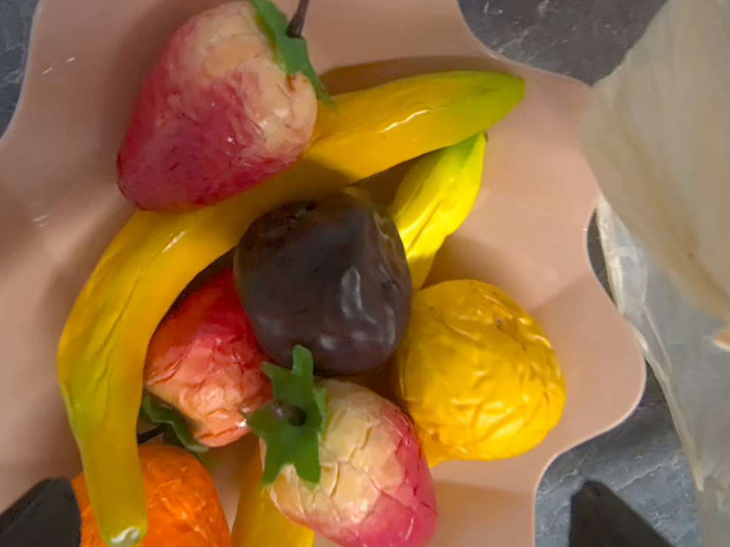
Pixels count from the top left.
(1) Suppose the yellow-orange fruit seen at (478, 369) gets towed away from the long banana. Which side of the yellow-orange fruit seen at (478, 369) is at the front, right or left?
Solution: right
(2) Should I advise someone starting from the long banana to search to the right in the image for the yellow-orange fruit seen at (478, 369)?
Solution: yes
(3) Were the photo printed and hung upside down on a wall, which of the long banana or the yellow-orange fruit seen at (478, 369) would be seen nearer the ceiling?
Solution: the yellow-orange fruit
